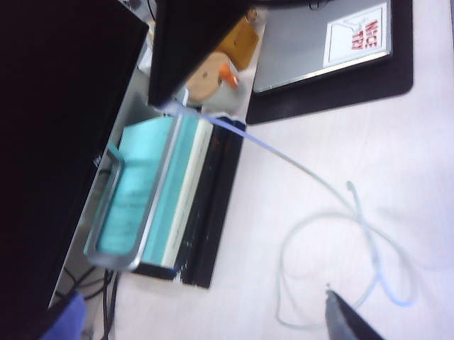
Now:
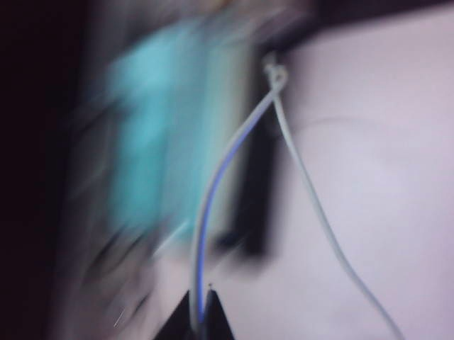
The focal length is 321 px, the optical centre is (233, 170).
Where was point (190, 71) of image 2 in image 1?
[166, 144]
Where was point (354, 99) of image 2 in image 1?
[270, 165]
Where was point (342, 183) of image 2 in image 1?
[262, 217]
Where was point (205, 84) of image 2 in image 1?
[175, 152]
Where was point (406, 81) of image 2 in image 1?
[297, 154]
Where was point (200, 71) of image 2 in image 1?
[173, 144]
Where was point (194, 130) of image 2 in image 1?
[166, 181]
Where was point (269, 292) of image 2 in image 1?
[213, 301]
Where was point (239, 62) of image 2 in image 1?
[199, 140]
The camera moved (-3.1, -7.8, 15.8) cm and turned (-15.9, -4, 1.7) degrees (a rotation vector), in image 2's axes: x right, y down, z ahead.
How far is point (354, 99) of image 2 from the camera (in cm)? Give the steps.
In image 1: (270, 165)
Lens distortion: small
Corrected for the turn = (270, 165) rotated by (15.9, 4, -1.7) degrees = (294, 71)
Shift in x = 294 − 354 = -60 px
Pixels from centre = 294 − 233 = 61 px
Depth = (focal length × move right − pixels from centre × move ahead) ÷ shift = (321 × (-3.1) − 61 × 15.8) ÷ (-60) = (-995.1 − 963.8) ÷ (-60) = -1958.9 ÷ (-60) = 32.6 cm
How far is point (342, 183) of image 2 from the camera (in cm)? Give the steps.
In image 1: (262, 217)
Lens distortion: small
Corrected for the turn = (262, 217) rotated by (15.9, 4, -1.7) degrees = (285, 126)
Shift in x = 285 − 342 = -57 px
Pixels from centre = 285 − 233 = 52 px
Depth = (focal length × move right − pixels from centre × move ahead) ÷ shift = (321 × (-3.1) − 52 × 15.8) ÷ (-57) = (-995.1 − 821.6) ÷ (-57) = -1816.7 ÷ (-57) = 31.9 cm
